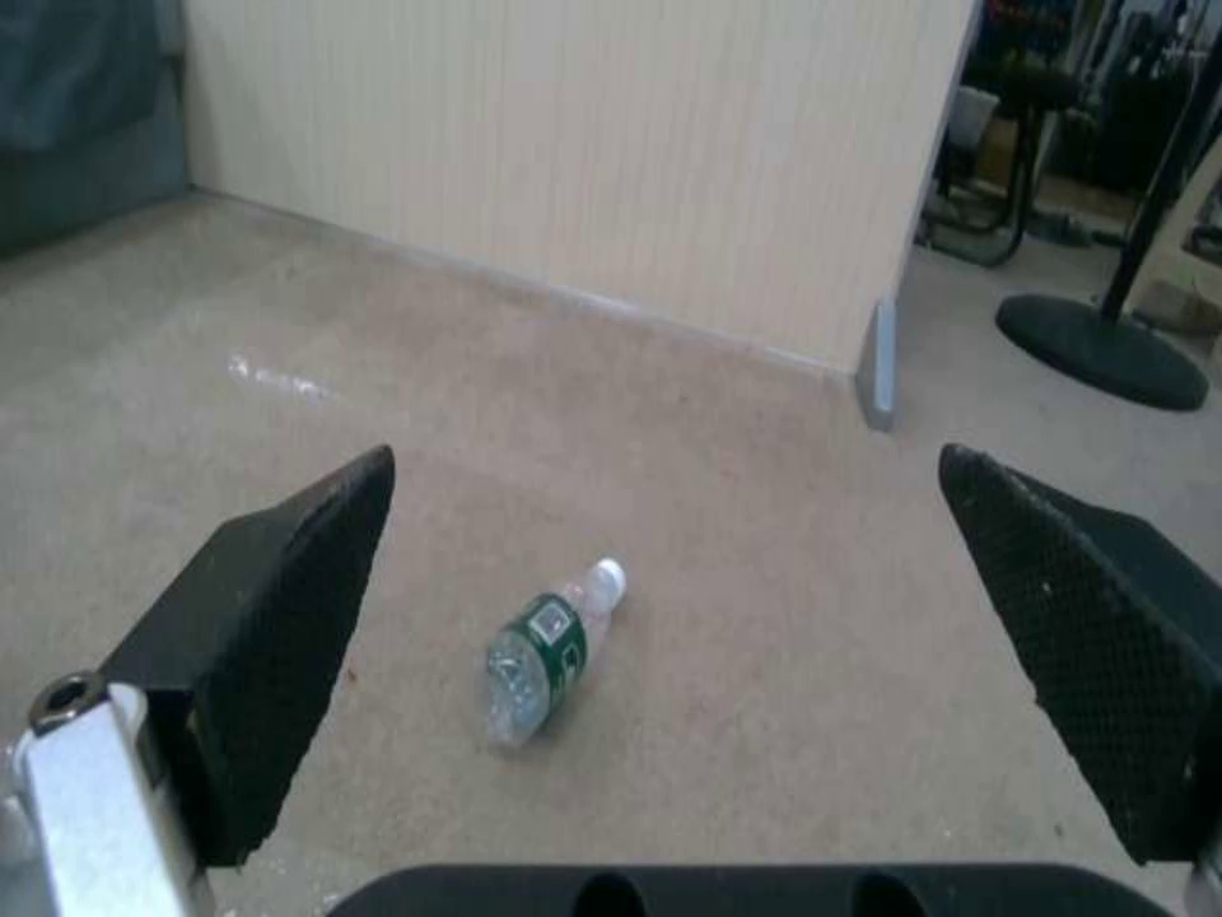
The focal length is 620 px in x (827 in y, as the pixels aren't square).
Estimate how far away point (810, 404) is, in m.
0.939
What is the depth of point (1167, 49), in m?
3.816
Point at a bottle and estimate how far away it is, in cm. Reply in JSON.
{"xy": [547, 648], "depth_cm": 43.5}
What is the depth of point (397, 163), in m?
1.078
